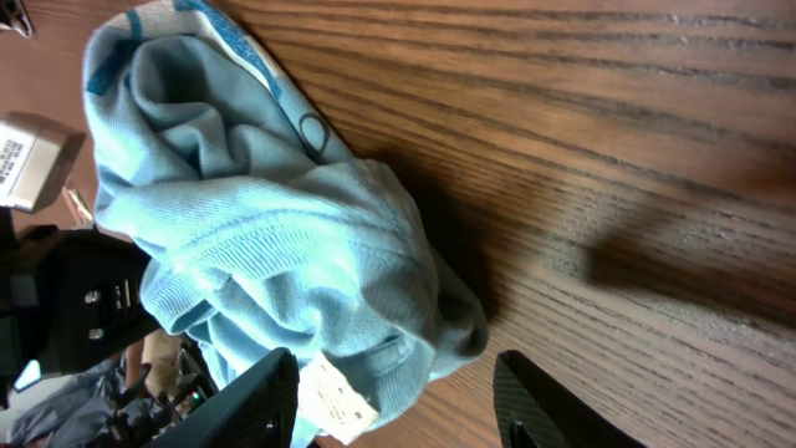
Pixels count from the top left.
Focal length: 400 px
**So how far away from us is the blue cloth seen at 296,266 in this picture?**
About 11.2 cm from the camera.

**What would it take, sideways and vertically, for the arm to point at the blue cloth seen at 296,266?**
The offset is 2.7 cm to the left and 1.3 cm up.

